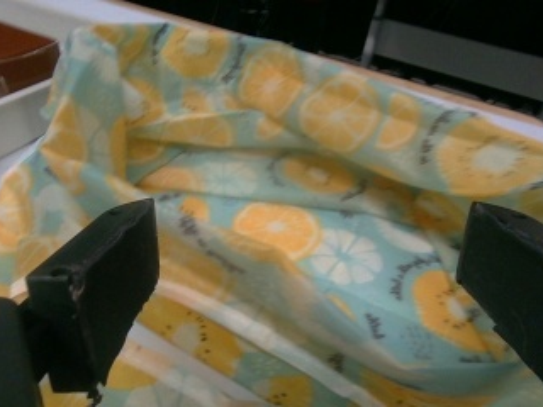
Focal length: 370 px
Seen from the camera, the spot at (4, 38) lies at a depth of 0.241 meters.
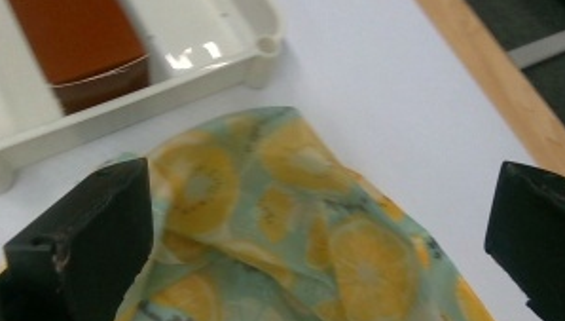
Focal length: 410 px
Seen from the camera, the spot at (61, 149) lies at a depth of 0.222 meters.
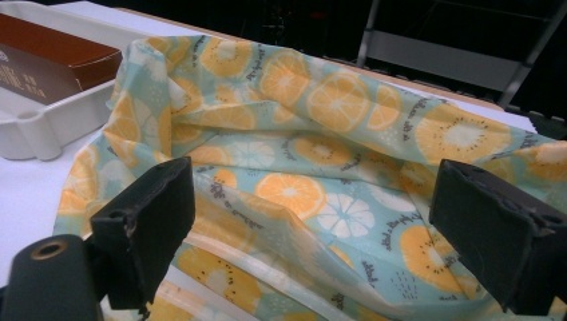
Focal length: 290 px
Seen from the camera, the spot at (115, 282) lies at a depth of 0.064 meters.
